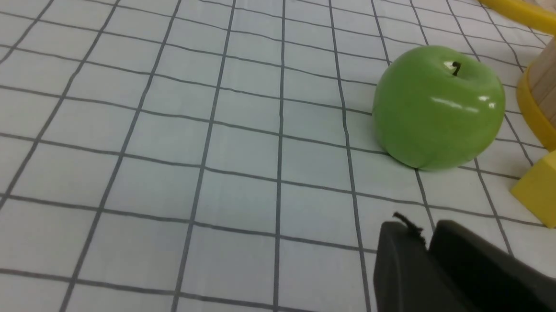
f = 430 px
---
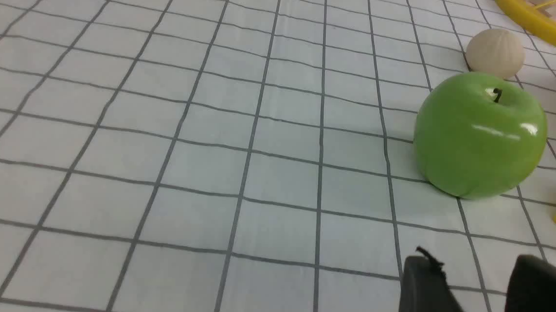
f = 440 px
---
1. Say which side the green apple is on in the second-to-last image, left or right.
right
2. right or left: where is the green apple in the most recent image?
right
